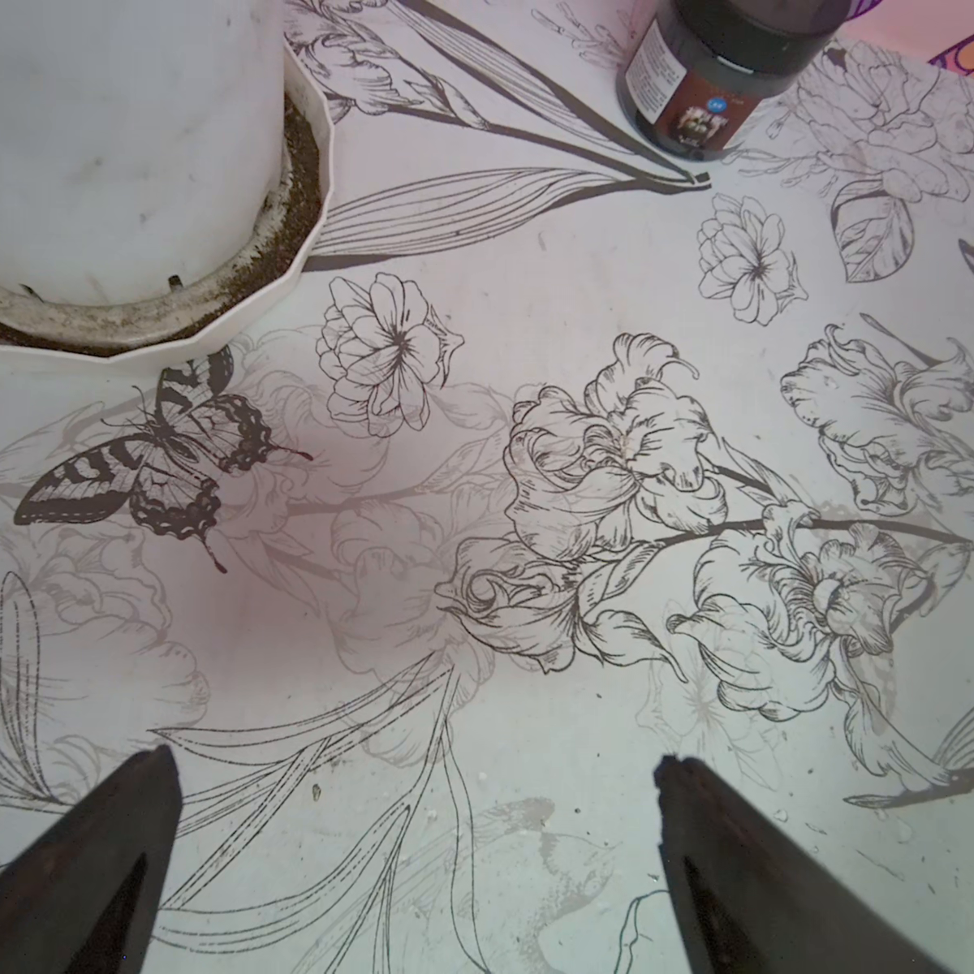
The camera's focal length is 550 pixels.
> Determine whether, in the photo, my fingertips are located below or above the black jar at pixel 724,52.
below
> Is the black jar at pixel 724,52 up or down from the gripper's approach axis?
up
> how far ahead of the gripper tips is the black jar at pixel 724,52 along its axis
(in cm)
20.7 cm
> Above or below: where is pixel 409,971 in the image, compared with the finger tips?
below
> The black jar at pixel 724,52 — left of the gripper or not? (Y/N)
N
